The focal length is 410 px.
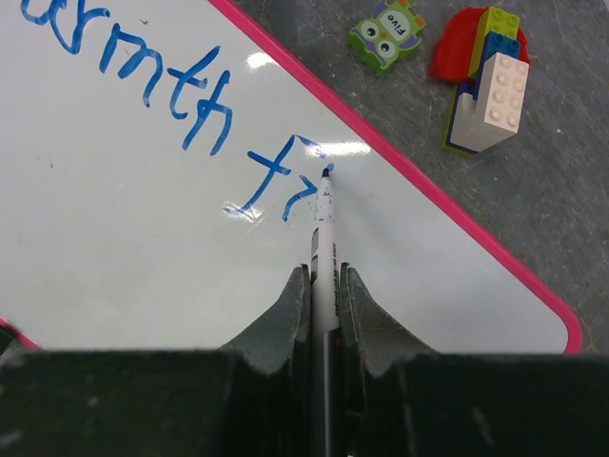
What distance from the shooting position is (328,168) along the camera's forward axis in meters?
0.185

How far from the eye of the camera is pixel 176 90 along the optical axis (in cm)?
19.1

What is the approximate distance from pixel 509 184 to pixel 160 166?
0.340m

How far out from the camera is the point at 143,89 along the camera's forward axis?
0.641 feet

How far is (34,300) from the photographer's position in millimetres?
283

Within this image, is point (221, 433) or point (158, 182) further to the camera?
point (158, 182)

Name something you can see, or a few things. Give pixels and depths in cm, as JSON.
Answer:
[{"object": "marker", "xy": [323, 224], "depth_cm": 15.5}]

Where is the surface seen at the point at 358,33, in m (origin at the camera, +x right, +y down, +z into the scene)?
(0.050, -0.179, 0.375)

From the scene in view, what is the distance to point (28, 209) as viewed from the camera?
0.250 metres

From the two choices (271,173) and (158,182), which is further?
(158,182)

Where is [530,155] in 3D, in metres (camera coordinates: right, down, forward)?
(0.235, -0.076, 0.410)

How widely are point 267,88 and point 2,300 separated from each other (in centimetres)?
24.7

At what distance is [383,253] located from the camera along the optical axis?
0.639 feet

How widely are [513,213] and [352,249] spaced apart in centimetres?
27.8

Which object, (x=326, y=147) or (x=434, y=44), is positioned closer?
(x=326, y=147)

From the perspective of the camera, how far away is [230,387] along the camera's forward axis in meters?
0.032

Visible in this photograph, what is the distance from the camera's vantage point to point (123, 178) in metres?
0.220

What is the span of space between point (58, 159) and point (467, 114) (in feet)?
1.021
